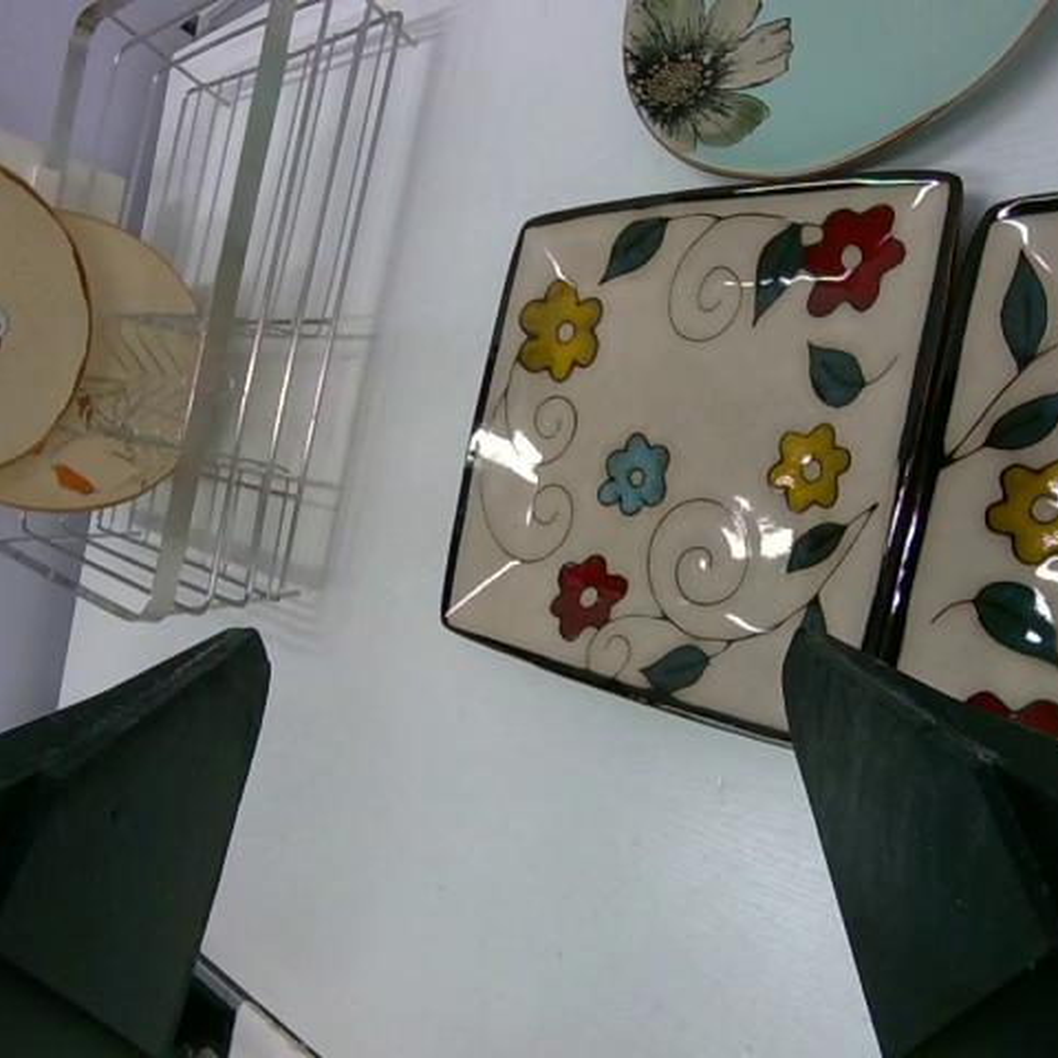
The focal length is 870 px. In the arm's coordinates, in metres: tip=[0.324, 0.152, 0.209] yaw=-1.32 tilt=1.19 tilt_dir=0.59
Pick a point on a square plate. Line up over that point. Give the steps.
Square plate: pixel (710, 362)
Spot straight below the gripper: (905, 675)
Gap right in the picture ≈ -0.061 m
Gap up in the picture ≈ 0.127 m
Picture right, in the arm's axes = (cos(yaw), sin(yaw)) = (cos(-1.32), sin(-1.32)) = (0.248, -0.969)
Picture up, in the arm's axes = (-sin(yaw), cos(yaw)) = (0.969, 0.248)
Move = gap right · picture right + gap up · picture up = -0.061 · (0.248, -0.969) + 0.127 · (0.969, 0.248) = (0.108, 0.091) m
Target = tip + move = (0.324, 0.152) + (0.108, 0.091) = (0.432, 0.243) m
Distance to move = √(0.108² + 0.091²) = 0.141 m
Lined up to begin with (within 0.02 m)? 0.141 ≥ 0.02, so no
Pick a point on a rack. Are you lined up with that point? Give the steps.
Rack: pixel (258, 115)
Spot straight below the gripper: (905, 675)
Gap right in the picture ≈ -0.259 m
Gap up in the picture ≈ 0.289 m
Picture right, in the arm's axes = (cos(yaw), sin(yaw)) = (cos(-1.32), sin(-1.32)) = (0.248, -0.969)
Picture up, in the arm's axes = (-sin(yaw), cos(yaw)) = (0.969, 0.248)
Move = gap right · picture right + gap up · picture up = -0.259 · (0.248, -0.969) + 0.289 · (0.969, 0.248) = (0.216, 0.323) m
Target = tip + move = (0.324, 0.152) + (0.216, 0.323) = (0.540, 0.475) m
Distance to move = √(0.216² + 0.323²) = 0.389 m
Lined up (within 0.02 m)? 0.389 ≥ 0.02, so no
